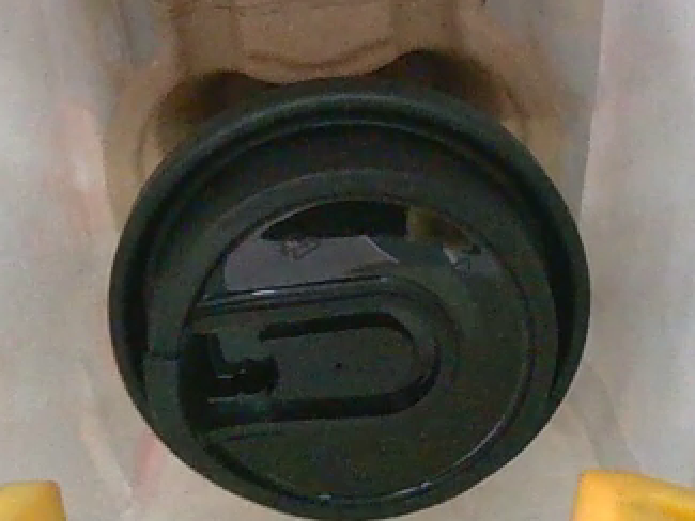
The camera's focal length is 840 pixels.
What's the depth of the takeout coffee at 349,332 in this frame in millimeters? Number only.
148
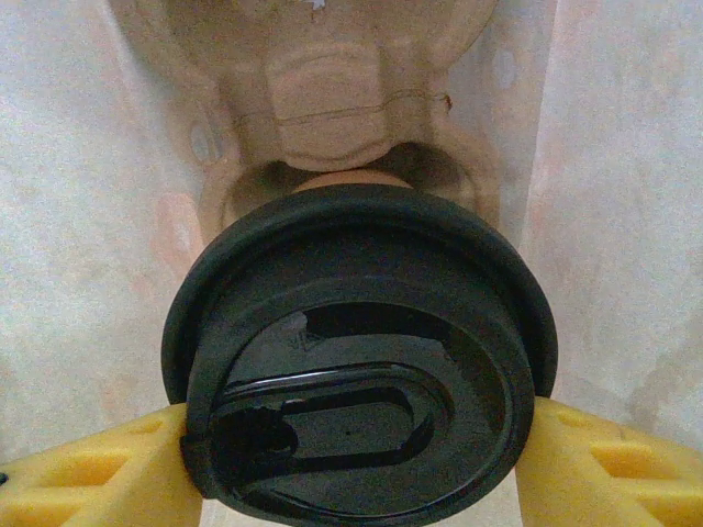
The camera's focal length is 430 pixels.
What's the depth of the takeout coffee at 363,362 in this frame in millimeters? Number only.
79
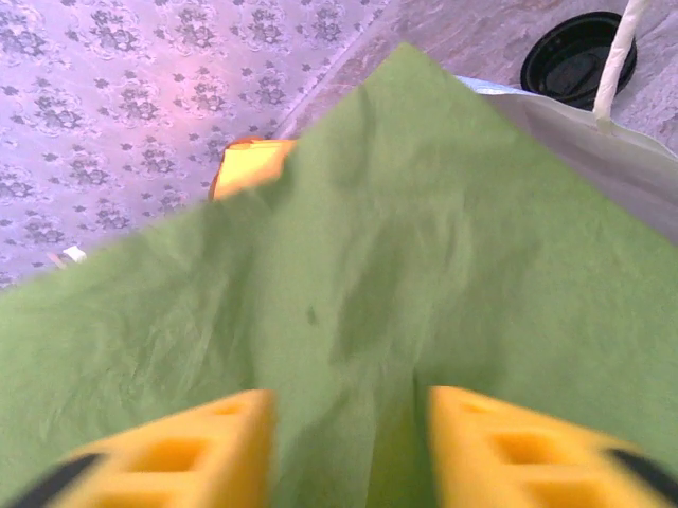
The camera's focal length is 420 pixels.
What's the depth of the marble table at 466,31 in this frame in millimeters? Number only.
472
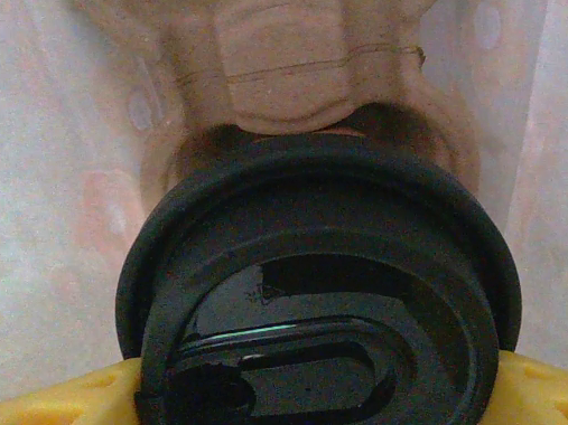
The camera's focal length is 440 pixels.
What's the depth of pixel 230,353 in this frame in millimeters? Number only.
82
